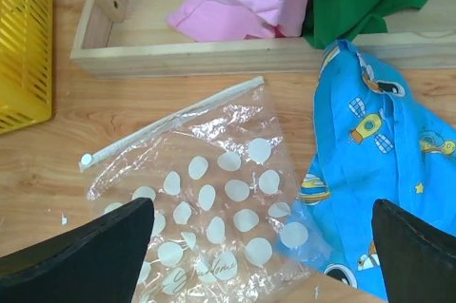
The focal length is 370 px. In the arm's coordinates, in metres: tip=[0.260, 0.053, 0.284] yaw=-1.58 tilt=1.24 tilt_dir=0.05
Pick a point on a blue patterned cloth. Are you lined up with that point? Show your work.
Blue patterned cloth: at (385, 147)
Where the gripper would land, going straight down: (310, 266)
Gap right in the picture ≈ 0.084 m
Gap up in the picture ≈ 0.117 m
Picture right, in the arm's axes = (cos(yaw), sin(yaw)) = (cos(-1.58), sin(-1.58)) = (-0.009, -1.000)
Picture up, in the arm's axes = (-sin(yaw), cos(yaw)) = (1.000, -0.009)
Move = gap right · picture right + gap up · picture up = 0.084 · (-0.009, -1.000) + 0.117 · (1.000, -0.009) = (0.116, -0.085) m
Goal = tip + move = (0.260, 0.053) + (0.116, -0.085) = (0.376, -0.032) m
Length of the move = √(0.116² + (-0.085)²) = 0.144 m
Lined up (within 0.02 m)? 0.144 ≥ 0.02, so no
